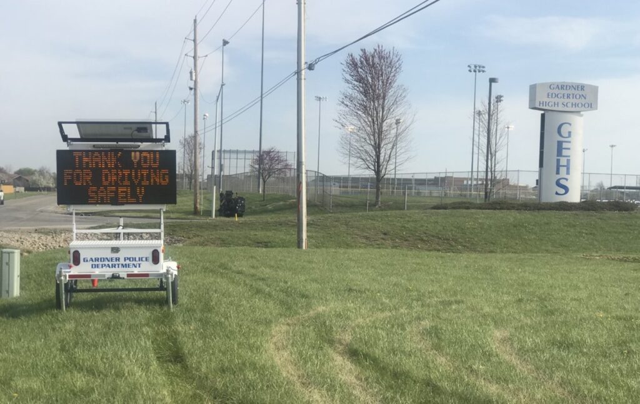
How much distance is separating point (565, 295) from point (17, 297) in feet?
28.9

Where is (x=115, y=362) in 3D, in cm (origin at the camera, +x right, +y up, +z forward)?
(-194, -152, 586)

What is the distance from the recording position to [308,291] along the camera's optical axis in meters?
9.66

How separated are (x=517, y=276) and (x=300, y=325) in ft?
22.5

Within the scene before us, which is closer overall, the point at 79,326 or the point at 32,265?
the point at 79,326

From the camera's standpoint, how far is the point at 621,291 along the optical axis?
11.0m

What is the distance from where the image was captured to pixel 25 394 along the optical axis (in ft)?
16.5

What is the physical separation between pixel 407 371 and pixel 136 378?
7.90 feet

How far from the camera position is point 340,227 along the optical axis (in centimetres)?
2625

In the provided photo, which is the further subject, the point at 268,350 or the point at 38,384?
the point at 268,350

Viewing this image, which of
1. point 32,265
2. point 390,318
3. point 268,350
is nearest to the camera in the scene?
point 268,350

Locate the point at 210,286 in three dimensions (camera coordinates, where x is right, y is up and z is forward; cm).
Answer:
(-180, -139, 1016)

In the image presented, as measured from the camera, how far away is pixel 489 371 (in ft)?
18.5

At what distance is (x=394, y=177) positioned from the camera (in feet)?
183

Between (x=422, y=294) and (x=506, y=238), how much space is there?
1616 centimetres

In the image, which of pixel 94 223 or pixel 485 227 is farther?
pixel 94 223

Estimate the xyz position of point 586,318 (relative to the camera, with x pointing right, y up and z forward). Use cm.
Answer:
(351, -153, 812)

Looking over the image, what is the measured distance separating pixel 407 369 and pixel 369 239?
18.9m

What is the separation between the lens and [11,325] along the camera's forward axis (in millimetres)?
7566

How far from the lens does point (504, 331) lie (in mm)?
7289

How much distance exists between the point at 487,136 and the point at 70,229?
2667 centimetres

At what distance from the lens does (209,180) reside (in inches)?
3012

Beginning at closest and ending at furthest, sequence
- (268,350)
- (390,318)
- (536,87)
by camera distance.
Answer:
1. (268,350)
2. (390,318)
3. (536,87)
